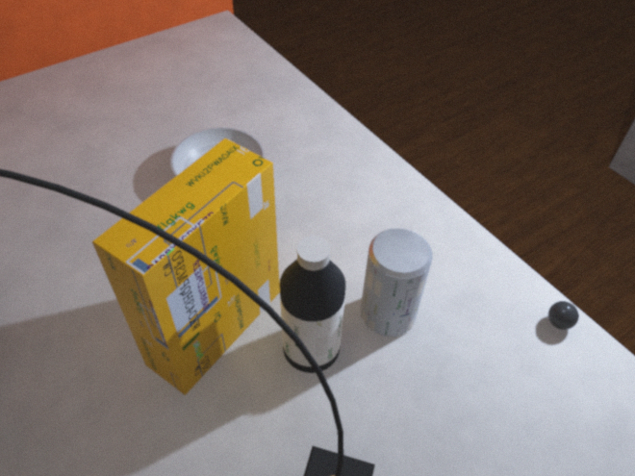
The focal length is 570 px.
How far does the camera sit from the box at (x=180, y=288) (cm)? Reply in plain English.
Somewhere near 49.9 cm.
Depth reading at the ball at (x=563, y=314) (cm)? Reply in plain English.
64.9 cm, roughly.
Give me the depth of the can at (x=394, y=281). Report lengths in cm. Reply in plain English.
Its depth is about 57.4 cm.
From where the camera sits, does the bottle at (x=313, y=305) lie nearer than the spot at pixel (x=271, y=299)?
yes
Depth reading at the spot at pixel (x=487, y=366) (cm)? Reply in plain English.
I'd estimate 63.8 cm.
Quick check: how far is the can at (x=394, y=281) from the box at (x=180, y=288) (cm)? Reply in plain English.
That's roughly 21.2 cm.
